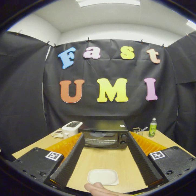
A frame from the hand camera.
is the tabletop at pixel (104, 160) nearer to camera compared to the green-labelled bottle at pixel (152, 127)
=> yes
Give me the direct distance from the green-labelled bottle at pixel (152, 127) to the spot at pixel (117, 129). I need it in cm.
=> 33.5
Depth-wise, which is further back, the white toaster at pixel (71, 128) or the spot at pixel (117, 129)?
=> white toaster at pixel (71, 128)
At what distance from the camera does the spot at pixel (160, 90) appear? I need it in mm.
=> 859
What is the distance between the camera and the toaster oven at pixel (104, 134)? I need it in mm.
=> 473
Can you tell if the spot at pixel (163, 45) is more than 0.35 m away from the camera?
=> yes
